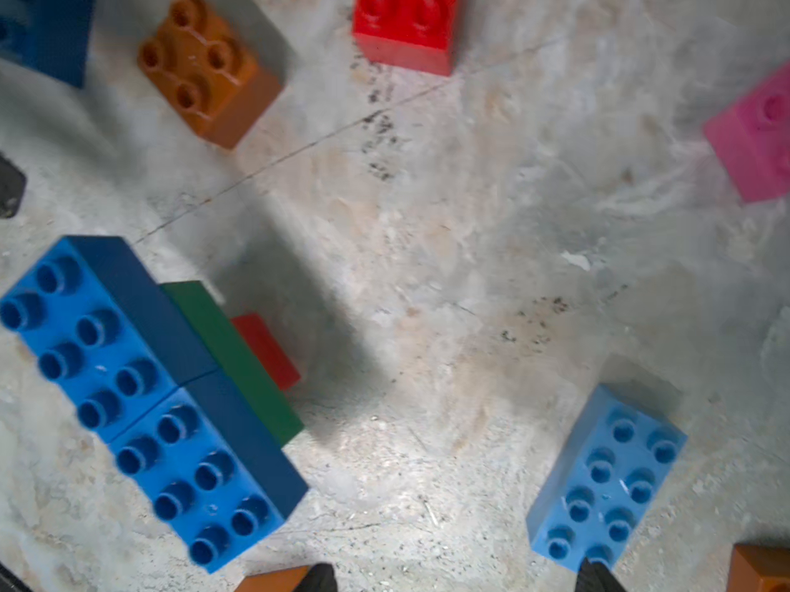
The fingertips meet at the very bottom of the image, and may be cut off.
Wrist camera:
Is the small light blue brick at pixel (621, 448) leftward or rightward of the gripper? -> Right.
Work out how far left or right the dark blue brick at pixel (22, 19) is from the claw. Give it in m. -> 0.147m to the left.
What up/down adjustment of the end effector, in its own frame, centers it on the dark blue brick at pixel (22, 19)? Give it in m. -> 0.117m up.
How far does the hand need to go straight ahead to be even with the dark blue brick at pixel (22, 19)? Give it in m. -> Approximately 0.112m.
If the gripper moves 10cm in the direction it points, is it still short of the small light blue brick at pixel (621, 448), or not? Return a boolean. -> False
